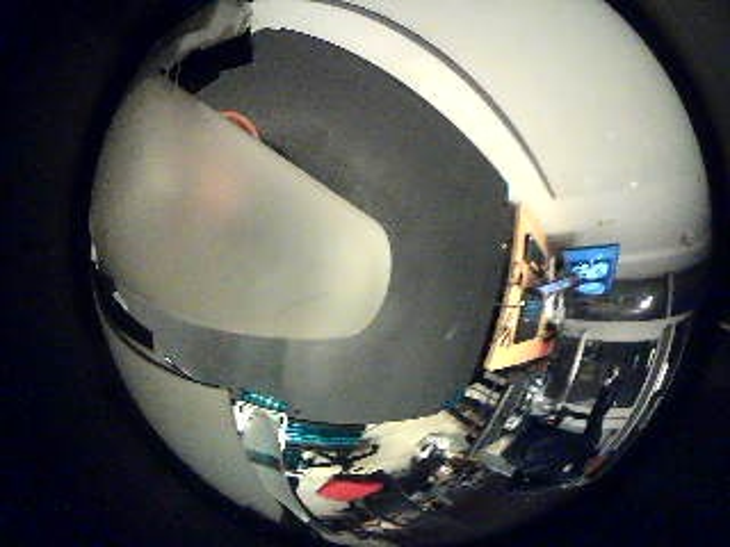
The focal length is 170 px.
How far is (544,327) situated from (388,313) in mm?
1177

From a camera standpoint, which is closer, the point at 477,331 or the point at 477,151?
the point at 477,331

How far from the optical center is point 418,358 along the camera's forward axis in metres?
0.33

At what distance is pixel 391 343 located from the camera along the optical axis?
311 millimetres

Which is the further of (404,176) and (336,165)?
(404,176)

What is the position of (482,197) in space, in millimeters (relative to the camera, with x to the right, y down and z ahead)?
(278, -105, 535)

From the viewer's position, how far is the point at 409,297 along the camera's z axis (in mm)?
347

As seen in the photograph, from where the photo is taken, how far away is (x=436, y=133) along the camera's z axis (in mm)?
487

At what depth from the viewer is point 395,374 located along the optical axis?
0.987 ft

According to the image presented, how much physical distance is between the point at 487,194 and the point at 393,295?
0.45 m

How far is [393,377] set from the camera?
29.7cm

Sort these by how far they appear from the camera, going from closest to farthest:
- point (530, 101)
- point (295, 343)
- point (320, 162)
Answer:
point (295, 343) → point (320, 162) → point (530, 101)

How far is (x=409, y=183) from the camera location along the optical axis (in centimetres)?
39.8

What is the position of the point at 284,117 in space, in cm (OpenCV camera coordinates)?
(-24.1, -23.8, 28.7)

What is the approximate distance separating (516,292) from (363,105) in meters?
0.85

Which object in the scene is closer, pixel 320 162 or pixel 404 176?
pixel 320 162

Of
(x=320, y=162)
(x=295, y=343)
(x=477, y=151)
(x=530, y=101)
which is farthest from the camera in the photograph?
(x=477, y=151)

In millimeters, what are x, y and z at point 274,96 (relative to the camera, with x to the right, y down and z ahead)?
(-280, -303, 280)

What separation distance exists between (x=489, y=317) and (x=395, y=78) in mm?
823

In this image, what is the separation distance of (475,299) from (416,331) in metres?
0.21

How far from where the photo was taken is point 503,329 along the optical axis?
54.7 centimetres

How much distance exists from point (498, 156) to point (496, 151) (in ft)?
0.08

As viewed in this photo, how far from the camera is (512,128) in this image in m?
0.47
